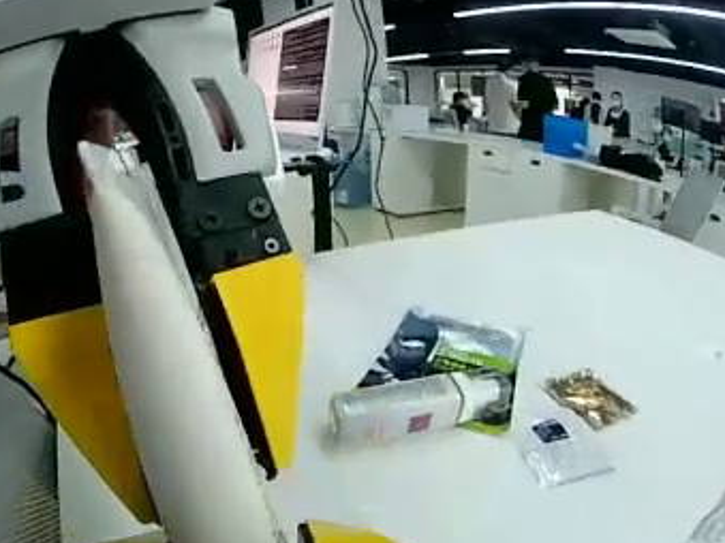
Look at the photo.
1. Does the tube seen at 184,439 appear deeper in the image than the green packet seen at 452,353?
no
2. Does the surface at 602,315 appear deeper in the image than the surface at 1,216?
yes
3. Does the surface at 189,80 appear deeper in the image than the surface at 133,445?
yes
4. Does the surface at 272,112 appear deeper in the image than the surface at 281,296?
yes
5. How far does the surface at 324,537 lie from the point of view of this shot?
3.6 inches
